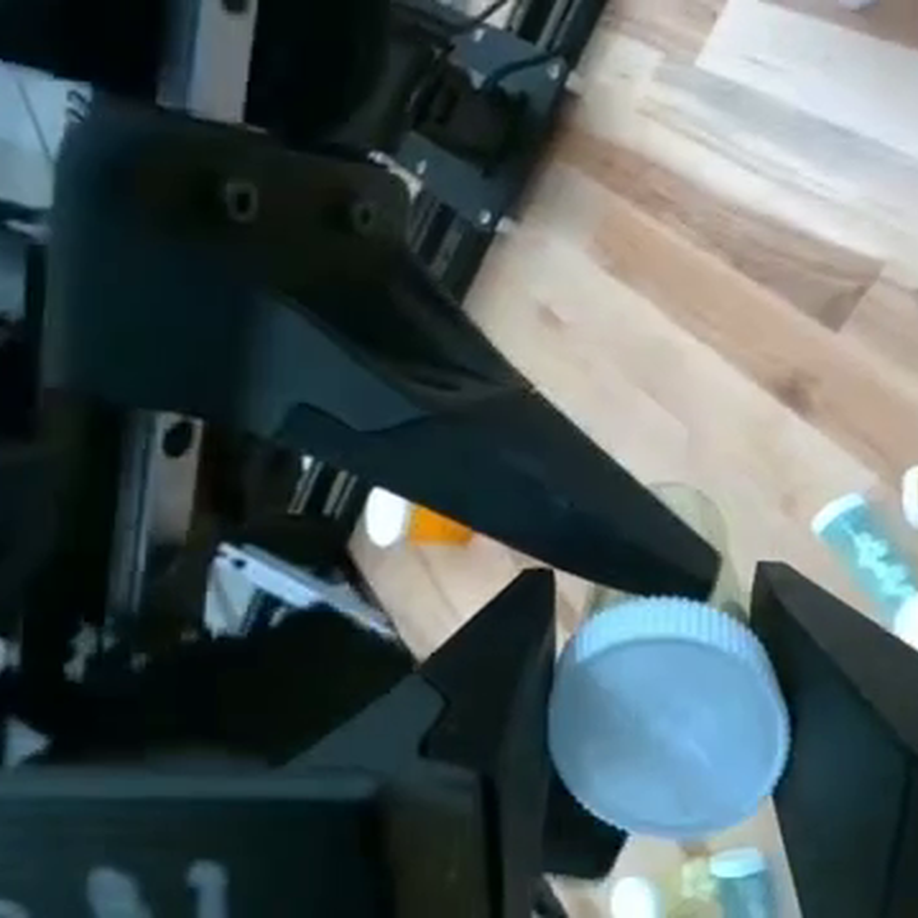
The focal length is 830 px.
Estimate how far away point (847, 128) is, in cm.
41.9
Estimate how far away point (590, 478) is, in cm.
10.2
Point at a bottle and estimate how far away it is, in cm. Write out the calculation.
Position in the image: (669, 735)
Endpoints: (549, 706), (754, 636)
Apparent size = √((754 − 549)² + (706 − 636)²) = 217 px
Physical size ≈ 2.2 cm
Depth = focal length × physical size ÷ apparent size = 830 × 2.2 ÷ 217 = 8.4 cm
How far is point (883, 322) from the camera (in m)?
0.395
